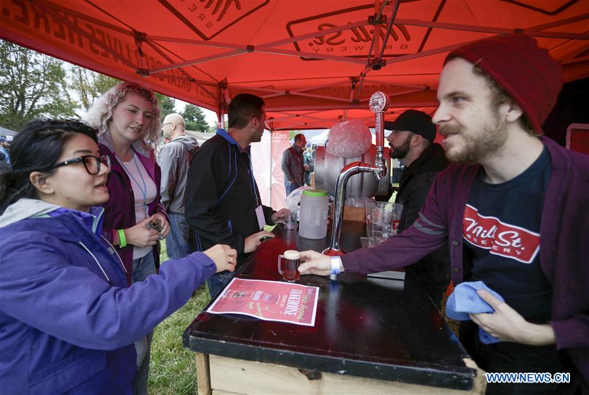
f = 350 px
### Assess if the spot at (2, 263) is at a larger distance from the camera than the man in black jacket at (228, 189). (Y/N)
N

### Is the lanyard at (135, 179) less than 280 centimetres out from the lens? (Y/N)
Y

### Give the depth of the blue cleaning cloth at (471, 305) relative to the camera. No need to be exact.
82 centimetres

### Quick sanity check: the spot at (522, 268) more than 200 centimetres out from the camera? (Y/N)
N

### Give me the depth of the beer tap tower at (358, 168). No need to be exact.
122 centimetres

